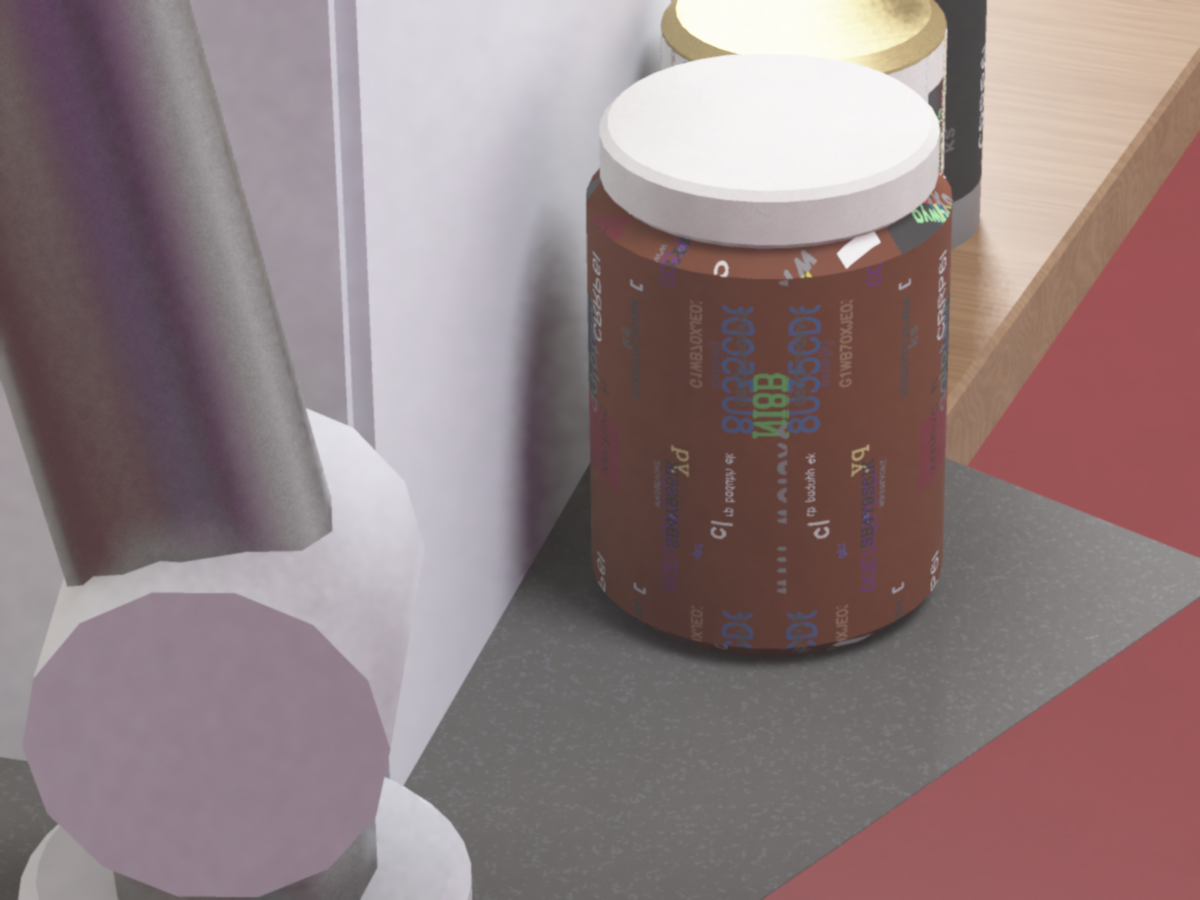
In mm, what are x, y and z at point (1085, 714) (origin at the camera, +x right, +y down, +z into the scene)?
(281, 153, 2585)

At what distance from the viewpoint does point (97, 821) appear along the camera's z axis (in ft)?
2.947

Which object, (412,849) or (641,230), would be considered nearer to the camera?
(412,849)

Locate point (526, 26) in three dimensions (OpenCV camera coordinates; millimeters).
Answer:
(-17, -101, 1062)

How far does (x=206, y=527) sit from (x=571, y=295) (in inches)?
10.58

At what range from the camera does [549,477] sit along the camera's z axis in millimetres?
1134

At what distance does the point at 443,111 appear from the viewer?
39.54 inches

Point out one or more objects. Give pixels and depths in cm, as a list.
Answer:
- jar [768, 352]: 103.9 cm

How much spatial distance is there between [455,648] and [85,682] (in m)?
0.198

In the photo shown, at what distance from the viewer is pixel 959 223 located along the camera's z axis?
1.277 m

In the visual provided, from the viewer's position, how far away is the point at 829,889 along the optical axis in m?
2.434

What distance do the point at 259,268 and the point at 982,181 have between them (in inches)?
18.70

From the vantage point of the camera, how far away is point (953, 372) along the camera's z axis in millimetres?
1214

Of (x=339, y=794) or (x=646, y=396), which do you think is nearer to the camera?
(x=339, y=794)

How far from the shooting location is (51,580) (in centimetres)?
102.3

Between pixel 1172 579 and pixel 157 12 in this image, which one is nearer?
pixel 157 12

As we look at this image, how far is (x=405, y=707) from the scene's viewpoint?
1033 millimetres

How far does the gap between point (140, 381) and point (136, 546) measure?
0.122ft
